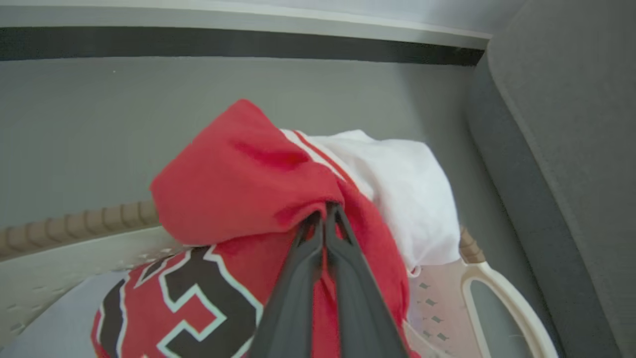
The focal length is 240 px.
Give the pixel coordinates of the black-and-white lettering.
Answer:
(188, 293)

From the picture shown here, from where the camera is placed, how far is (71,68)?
25.5 centimetres

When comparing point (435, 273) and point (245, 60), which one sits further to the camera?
point (245, 60)

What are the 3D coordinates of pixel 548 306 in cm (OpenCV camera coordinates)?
(30.0, 15.3, 30.0)

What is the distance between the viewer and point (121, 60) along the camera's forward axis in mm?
278

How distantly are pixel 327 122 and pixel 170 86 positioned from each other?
0.20 metres

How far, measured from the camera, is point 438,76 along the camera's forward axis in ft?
1.56

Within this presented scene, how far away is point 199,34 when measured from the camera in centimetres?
28.8

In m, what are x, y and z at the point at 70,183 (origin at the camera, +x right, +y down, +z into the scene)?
(-0.238, -0.005, 0.222)

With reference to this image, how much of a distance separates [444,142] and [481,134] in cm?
7.9

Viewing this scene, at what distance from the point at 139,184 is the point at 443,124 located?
0.46 metres

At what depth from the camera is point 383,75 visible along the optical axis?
1.397 feet

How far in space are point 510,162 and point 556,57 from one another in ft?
0.40

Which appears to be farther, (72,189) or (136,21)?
(136,21)

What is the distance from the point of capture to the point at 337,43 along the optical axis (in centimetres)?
36.4

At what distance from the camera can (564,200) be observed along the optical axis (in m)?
0.25

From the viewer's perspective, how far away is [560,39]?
0.775 feet

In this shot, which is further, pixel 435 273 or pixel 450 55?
pixel 450 55
